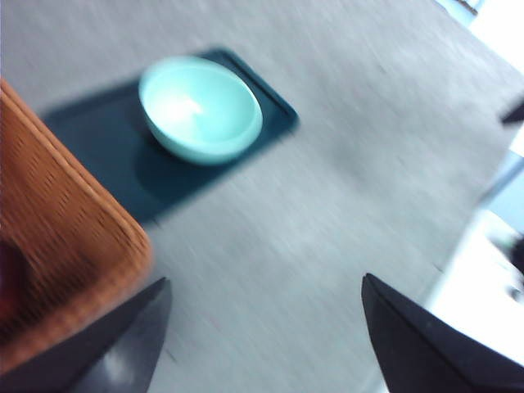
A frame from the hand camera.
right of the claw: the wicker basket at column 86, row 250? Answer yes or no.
no

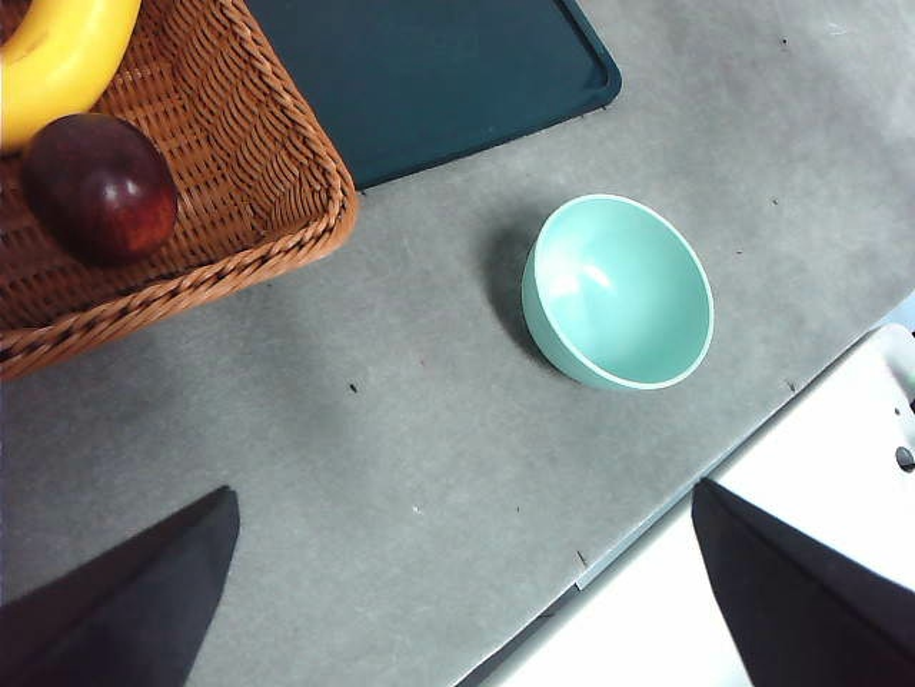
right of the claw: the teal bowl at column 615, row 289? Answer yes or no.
yes

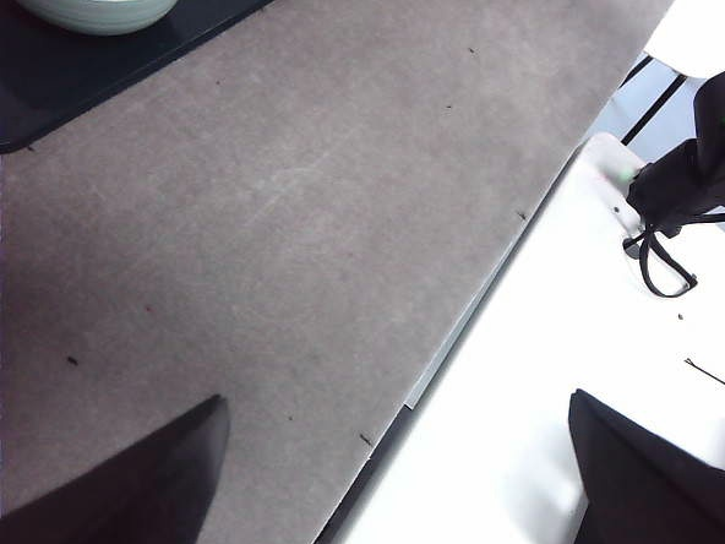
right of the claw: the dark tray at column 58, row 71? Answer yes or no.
no

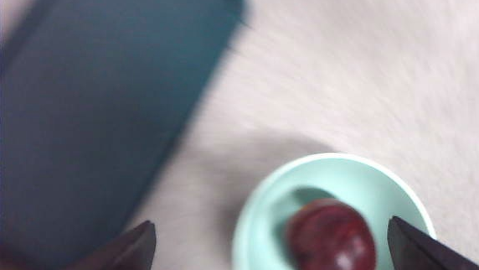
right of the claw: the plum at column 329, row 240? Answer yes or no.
yes

